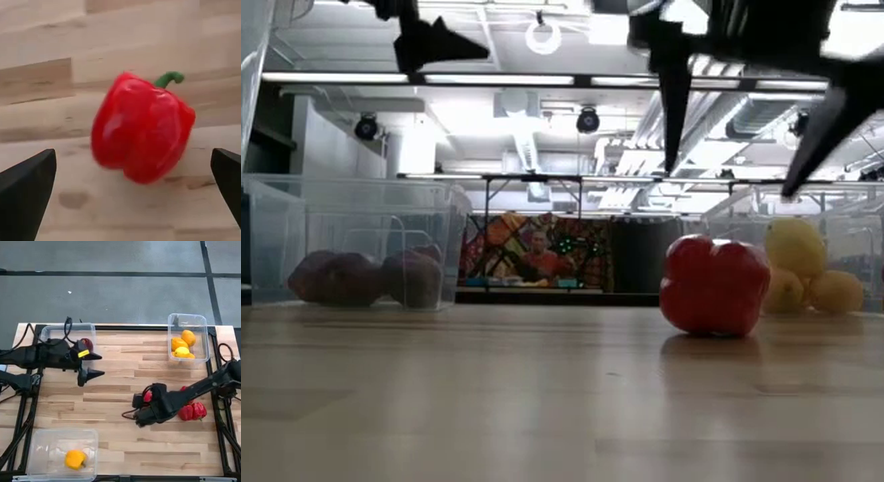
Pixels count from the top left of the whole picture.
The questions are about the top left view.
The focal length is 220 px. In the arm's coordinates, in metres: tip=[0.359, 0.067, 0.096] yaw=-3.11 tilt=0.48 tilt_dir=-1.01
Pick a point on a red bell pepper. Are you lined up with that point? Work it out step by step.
Red bell pepper: at (141, 127)
Where the gripper would land: (150, 149)
Gap right in the picture ≈ -0.005 m
Gap up in the picture ≈ 0.016 m
Picture right, in the arm's axes = (cos(yaw), sin(yaw)) = (cos(-3.11), sin(-3.11)) = (-1.000, -0.032)
Picture up, in the arm's axes = (-sin(yaw), cos(yaw)) = (0.032, -1.000)
Move = gap right · picture right + gap up · picture up = -0.005 · (-1.000, -0.032) + 0.016 · (0.032, -1.000) = (0.006, -0.016) m
Target = tip + move = (0.359, 0.067) + (0.006, -0.016) = (0.365, 0.051) m
Distance to move = √(0.006² + (-0.016)²) = 0.017 m
Lined up (within 0.02 m)? 0.017 < 0.02, so yes
